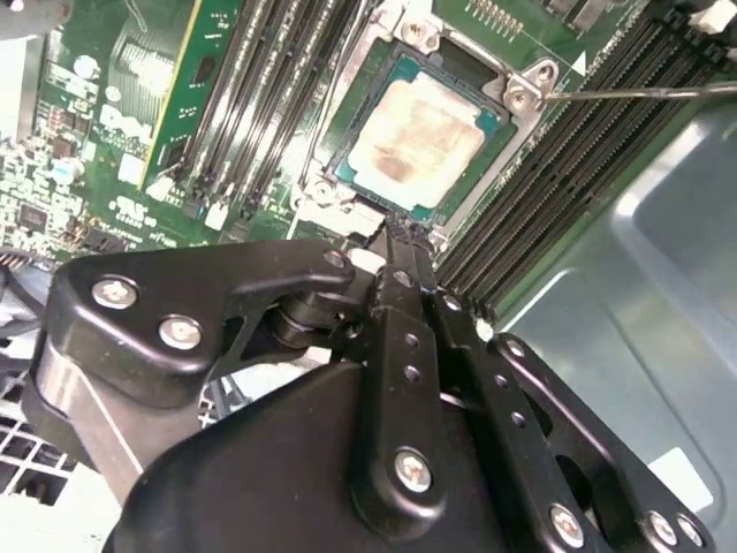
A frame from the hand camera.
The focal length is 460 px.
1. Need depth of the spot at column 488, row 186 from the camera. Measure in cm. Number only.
19.4
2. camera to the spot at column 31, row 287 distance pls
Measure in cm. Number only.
23.6
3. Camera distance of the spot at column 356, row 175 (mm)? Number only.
186
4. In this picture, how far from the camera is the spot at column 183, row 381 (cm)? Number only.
6.6
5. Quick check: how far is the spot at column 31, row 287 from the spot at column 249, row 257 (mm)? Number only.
205
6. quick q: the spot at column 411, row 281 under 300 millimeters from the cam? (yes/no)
Yes.
